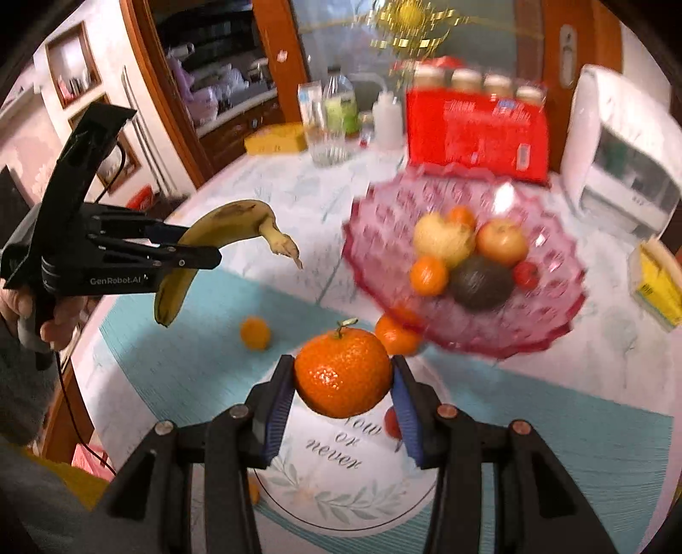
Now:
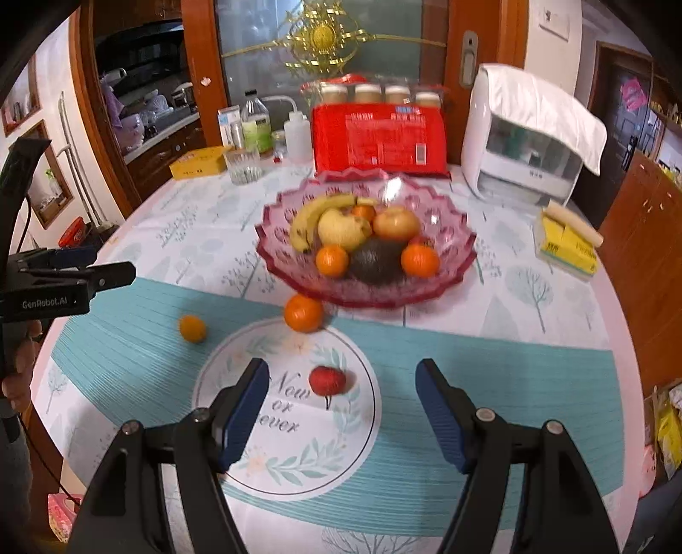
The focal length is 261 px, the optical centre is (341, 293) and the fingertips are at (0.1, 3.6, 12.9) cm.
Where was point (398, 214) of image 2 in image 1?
[507, 230]
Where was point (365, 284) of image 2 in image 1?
[462, 308]
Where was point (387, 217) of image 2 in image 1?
[495, 231]
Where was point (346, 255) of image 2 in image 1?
[446, 272]
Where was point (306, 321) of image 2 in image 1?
[392, 348]
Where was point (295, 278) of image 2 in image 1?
[384, 292]
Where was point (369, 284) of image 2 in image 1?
[466, 310]
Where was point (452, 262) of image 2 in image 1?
[561, 300]
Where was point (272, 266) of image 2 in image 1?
[360, 275]
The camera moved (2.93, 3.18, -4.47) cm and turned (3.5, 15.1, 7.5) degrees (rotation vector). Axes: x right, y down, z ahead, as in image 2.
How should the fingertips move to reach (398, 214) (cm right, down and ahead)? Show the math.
Match in image 1: (507, 230)
Lens distortion: too large to triangulate
Estimated depth ≈ 32.6 cm
Right of the camera ≈ 7.5 cm
Down from the camera ≈ -10.3 cm
From the fingertips = (right, down, depth) - fingertips = (7.5, -10.3, 32.6) - (0.1, 3.6, 12.9) = (7.4, -13.9, 19.7) cm
Between the fingers? no
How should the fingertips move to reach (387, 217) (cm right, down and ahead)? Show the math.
Match in image 1: (495, 231)
Lens distortion: too large to triangulate
Estimated depth ≈ 33.0 cm
Right of the camera ≈ 6.0 cm
Down from the camera ≈ -10.0 cm
From the fingertips = (right, down, depth) - fingertips = (6.0, -10.0, 33.0) - (0.1, 3.6, 12.9) = (5.9, -13.6, 20.1) cm
Between the fingers? no
